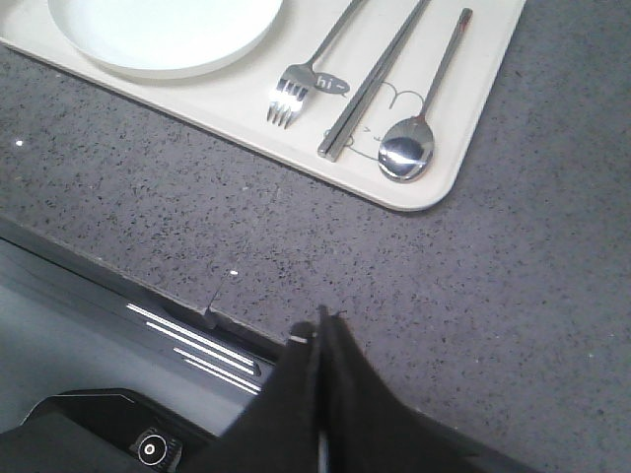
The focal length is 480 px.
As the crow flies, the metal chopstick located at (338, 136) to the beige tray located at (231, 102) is 8cm.
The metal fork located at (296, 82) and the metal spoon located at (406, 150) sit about 10cm from each other.
